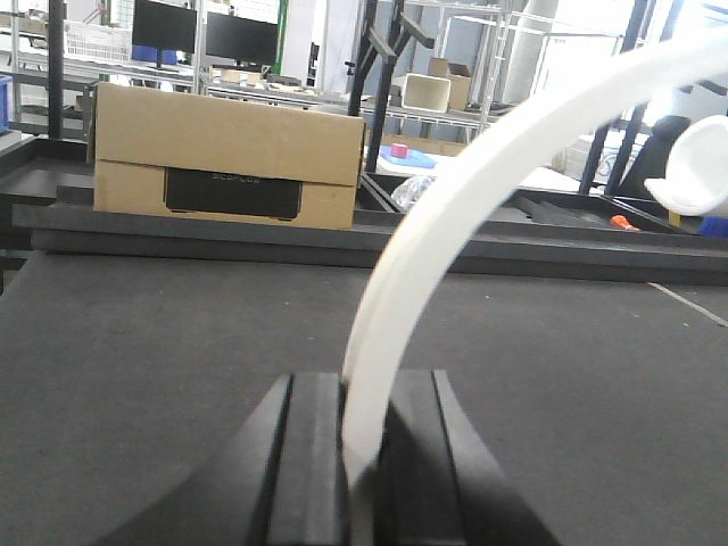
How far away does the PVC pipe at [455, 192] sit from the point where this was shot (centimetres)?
approximately 8.9 centimetres
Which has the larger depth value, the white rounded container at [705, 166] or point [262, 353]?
the white rounded container at [705, 166]
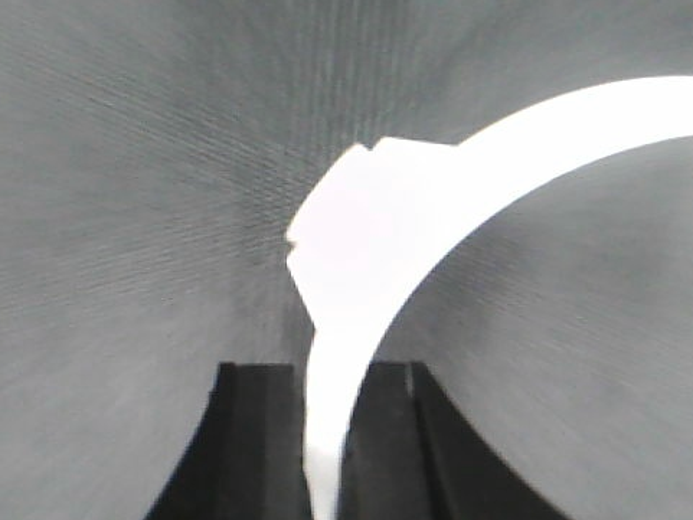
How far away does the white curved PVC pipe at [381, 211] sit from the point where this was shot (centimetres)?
approximately 11.7 centimetres
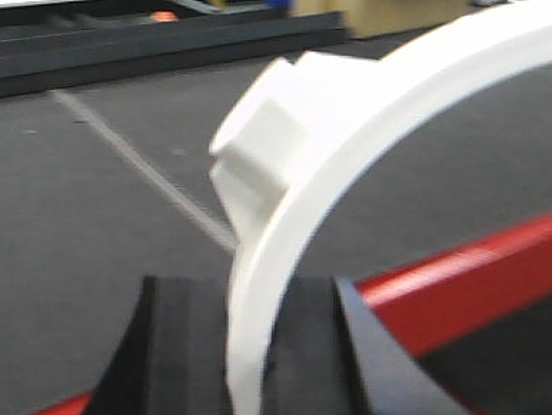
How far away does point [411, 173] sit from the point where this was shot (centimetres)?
approximately 103.4 centimetres
